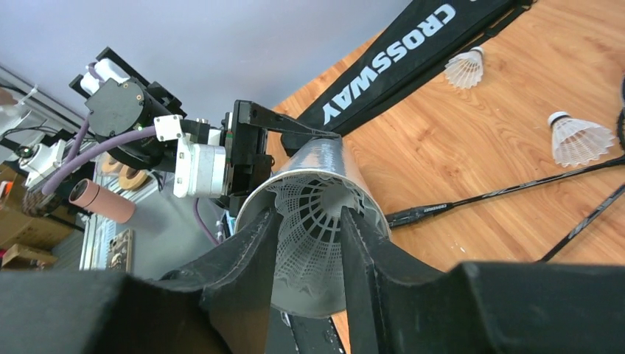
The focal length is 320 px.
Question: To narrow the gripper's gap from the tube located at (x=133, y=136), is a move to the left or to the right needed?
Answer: Left

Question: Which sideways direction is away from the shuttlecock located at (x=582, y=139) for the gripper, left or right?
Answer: Left

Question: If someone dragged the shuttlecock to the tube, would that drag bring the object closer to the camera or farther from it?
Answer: Closer

